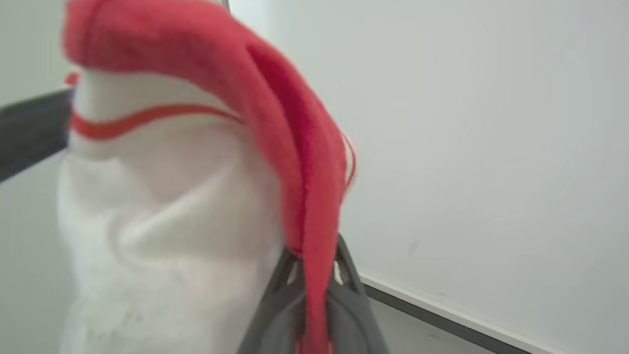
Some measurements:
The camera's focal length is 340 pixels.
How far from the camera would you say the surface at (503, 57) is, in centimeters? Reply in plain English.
The camera is separated from the surface at (503, 57) by 56.0 centimeters.
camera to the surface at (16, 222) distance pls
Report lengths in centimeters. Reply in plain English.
Seen from the camera, the surface at (16, 222) lies at a depth of 51.3 centimeters.
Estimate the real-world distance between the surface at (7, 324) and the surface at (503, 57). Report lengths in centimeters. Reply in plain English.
Going straight from the surface at (7, 324) to the surface at (503, 57) covers 93.9 centimeters.
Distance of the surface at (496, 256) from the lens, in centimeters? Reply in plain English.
Seen from the camera, the surface at (496, 256) lies at a depth of 65.6 centimeters.
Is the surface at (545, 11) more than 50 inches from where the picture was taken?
Nope
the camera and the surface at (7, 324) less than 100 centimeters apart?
Yep
